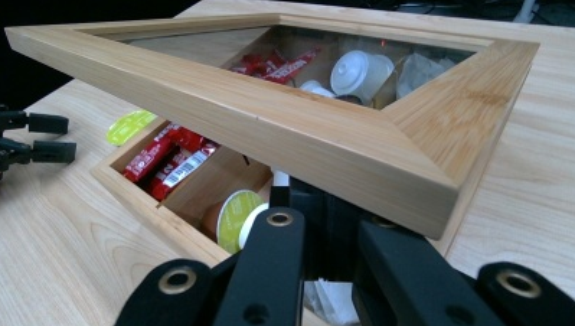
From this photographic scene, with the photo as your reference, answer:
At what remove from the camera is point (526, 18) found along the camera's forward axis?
55.27 inches

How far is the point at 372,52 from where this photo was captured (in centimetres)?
26.0

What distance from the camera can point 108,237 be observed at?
0.280 metres

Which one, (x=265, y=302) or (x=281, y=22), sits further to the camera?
(x=281, y=22)

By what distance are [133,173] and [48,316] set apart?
0.436ft

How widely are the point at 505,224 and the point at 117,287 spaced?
0.952 feet

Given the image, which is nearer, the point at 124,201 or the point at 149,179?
the point at 124,201

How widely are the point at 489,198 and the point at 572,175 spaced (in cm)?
6.4

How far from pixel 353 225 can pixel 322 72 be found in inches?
8.60

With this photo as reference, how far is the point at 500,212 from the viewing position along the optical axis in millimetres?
221

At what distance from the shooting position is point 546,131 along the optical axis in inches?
10.20

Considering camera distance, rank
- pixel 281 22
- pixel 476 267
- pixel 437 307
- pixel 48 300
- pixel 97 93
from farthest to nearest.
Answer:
pixel 97 93
pixel 281 22
pixel 48 300
pixel 476 267
pixel 437 307

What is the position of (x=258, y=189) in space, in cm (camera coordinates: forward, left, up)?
(26.5, 2.4, -2.2)

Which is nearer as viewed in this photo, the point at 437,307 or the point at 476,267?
the point at 437,307

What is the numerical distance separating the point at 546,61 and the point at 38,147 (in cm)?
54.5

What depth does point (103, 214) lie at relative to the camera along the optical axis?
0.301 metres

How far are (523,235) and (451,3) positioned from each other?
1.920 m

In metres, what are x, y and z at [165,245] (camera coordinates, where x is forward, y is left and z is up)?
(0.261, 0.102, -0.069)

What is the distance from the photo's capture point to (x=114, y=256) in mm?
265

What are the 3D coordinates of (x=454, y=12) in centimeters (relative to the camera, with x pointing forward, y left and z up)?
(164.0, -88.9, 80.2)

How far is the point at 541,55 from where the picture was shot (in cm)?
32.4

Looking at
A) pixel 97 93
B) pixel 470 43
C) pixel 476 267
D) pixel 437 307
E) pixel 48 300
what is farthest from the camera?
pixel 97 93

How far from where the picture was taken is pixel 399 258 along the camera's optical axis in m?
0.061
